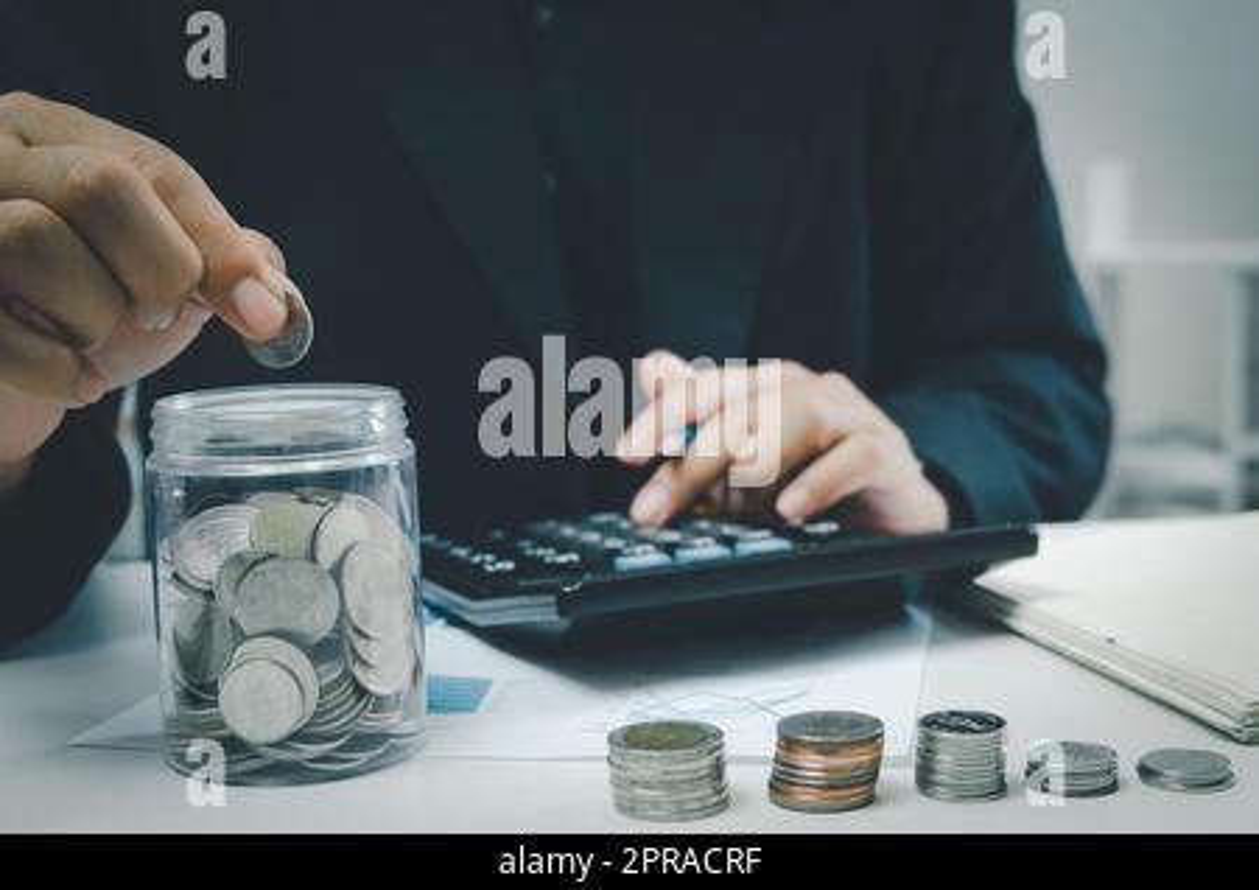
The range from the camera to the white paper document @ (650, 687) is 60.1 centimeters.
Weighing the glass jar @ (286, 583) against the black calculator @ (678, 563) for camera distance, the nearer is the glass jar.
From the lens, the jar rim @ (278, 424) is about 54.9 centimeters away.
